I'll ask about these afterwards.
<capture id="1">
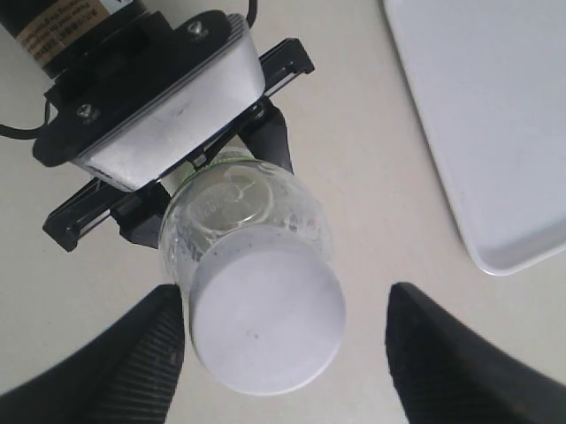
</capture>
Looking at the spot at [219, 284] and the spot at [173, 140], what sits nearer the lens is the spot at [219, 284].
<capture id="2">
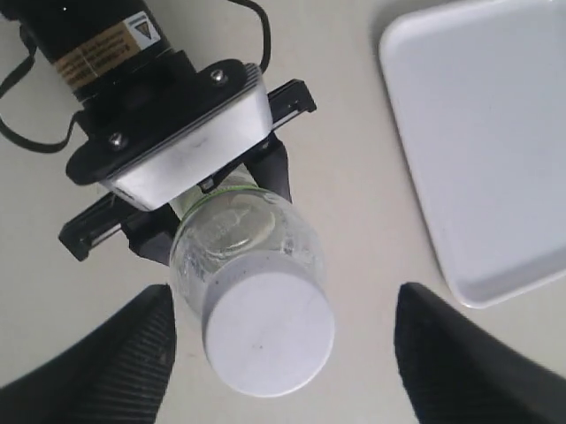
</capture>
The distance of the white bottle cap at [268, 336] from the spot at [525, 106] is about 34.5 cm.
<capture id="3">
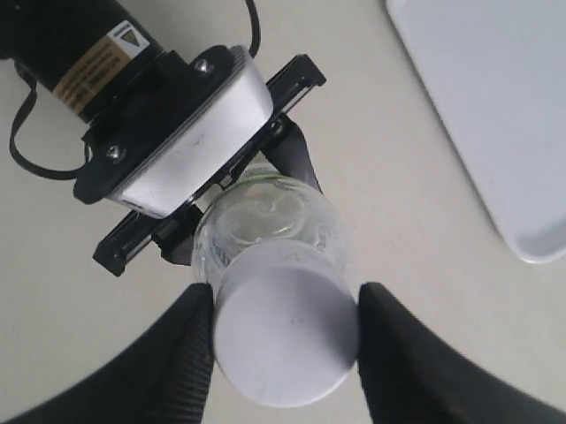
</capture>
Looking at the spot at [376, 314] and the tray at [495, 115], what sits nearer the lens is the spot at [376, 314].
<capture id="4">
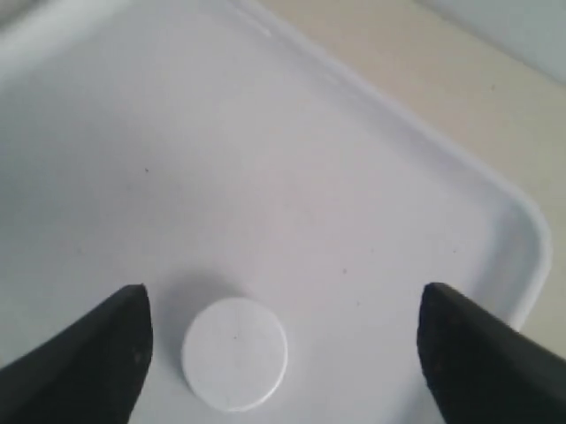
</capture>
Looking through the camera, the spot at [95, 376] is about 8.7 cm away.
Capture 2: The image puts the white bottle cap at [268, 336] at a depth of 12.4 cm.
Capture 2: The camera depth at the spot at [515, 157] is 37.3 cm.
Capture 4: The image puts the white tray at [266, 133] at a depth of 23.9 cm.
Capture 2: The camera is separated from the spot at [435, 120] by 35.8 cm.
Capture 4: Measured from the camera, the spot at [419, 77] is 27.6 cm away.
